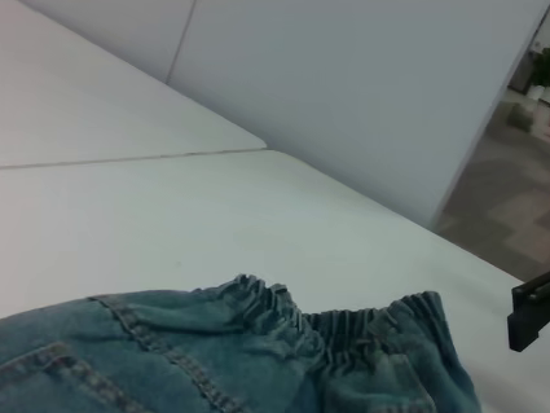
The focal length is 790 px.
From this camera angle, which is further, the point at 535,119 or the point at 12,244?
the point at 535,119

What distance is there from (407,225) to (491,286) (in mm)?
117

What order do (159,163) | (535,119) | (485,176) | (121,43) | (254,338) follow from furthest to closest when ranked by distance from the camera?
(535,119), (485,176), (121,43), (159,163), (254,338)

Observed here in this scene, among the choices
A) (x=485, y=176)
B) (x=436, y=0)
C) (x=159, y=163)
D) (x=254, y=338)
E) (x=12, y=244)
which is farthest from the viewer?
(x=485, y=176)

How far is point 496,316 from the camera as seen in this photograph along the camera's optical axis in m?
0.675

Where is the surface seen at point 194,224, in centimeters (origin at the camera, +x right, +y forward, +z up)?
(-6.1, 59.8, -1.4)

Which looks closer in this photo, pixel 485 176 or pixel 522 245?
pixel 522 245

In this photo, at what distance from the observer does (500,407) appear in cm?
51.3

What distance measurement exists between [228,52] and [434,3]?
25.4 cm

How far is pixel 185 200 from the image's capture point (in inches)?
25.25

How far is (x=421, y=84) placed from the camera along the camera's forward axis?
855 millimetres

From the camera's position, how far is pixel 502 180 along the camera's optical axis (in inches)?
197.77

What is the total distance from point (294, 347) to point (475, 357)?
0.218 m

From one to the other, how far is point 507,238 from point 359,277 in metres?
3.377

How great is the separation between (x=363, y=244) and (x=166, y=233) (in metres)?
0.220

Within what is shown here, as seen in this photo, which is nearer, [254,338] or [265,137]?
[254,338]

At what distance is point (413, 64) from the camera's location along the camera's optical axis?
85.6 centimetres

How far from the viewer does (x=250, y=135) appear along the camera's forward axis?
3.020ft

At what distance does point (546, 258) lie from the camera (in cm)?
378.6

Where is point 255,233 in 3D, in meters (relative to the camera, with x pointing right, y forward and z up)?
(-0.016, 0.632, -0.022)

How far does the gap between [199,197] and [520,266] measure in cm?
307.2

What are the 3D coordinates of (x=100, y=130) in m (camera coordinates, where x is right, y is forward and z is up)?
(-0.158, 0.719, 0.069)

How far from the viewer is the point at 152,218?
1.898 feet
